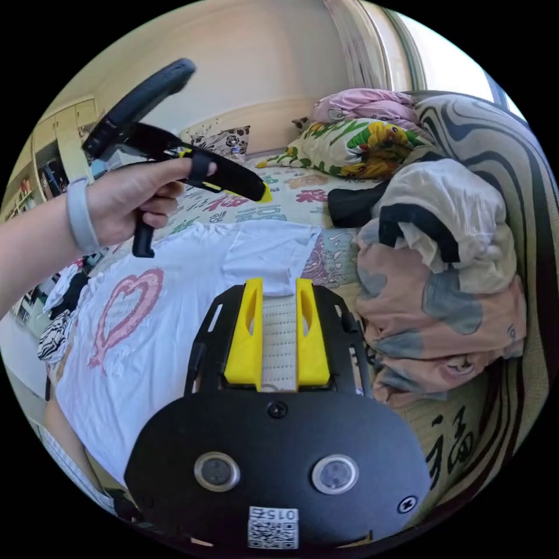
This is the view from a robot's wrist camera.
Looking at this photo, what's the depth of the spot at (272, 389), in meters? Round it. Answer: 0.14 meters
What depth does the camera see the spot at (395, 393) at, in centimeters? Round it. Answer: 11 centimeters
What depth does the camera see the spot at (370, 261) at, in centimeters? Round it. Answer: 20 centimeters
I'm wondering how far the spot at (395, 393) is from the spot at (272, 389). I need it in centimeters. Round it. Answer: 12 centimeters
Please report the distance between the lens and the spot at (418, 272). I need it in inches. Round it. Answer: 5 inches
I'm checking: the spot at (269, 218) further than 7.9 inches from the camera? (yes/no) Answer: Yes
